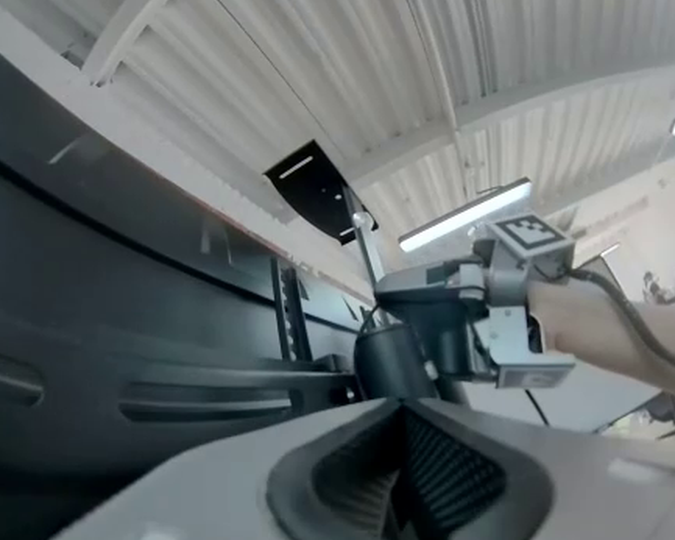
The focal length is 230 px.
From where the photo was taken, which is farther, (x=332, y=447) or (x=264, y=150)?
(x=264, y=150)

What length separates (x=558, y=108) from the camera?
117.1cm

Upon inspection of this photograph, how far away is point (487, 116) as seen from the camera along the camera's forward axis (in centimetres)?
113.7

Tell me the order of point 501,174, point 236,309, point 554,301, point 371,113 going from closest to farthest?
point 554,301
point 236,309
point 371,113
point 501,174

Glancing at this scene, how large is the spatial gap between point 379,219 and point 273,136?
1159 mm

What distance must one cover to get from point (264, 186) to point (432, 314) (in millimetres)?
1681

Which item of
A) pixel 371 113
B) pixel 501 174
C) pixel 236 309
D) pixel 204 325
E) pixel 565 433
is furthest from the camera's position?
pixel 501 174

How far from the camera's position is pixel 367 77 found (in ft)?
3.595

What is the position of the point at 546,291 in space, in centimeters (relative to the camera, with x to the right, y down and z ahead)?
(15.0, 1.4, 12.9)

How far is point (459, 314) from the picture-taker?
171mm

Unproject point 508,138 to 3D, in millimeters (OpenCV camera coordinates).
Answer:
(1319, -1106, 1451)

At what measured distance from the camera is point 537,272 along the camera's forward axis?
0.137 m

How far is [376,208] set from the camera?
1.996 metres

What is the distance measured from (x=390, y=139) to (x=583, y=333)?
5.357ft

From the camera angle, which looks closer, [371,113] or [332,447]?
[332,447]

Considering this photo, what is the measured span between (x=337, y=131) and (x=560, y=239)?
149.6 cm

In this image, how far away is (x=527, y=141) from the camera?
1468 millimetres

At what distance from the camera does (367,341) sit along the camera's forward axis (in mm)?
156

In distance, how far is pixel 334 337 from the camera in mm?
337

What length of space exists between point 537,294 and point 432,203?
2.138 meters

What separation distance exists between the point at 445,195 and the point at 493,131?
2.300 ft

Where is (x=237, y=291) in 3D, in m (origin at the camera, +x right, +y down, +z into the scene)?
(-0.099, 0.020, 0.231)

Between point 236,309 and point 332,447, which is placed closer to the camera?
point 332,447
